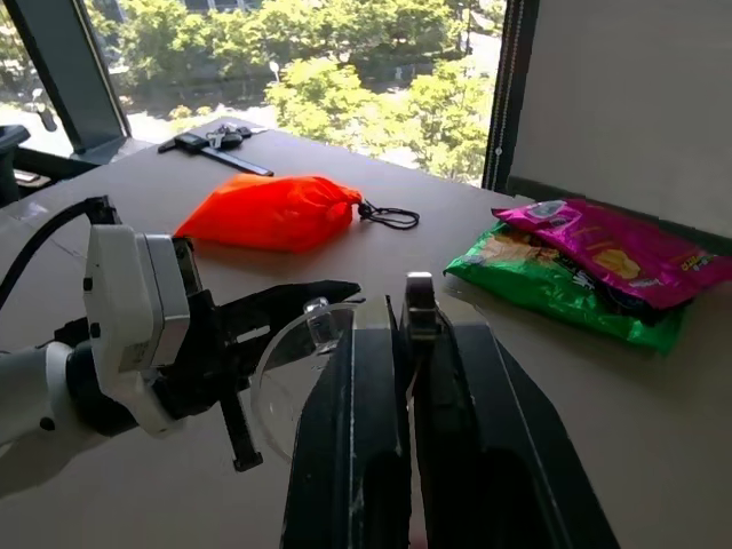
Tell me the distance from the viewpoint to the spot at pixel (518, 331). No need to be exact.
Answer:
0.41 m
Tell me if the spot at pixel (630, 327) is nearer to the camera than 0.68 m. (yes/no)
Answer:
yes
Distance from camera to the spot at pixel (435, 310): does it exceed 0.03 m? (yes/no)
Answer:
yes
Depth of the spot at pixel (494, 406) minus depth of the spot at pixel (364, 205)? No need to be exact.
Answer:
-0.47 m
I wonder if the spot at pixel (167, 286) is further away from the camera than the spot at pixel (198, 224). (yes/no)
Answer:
no
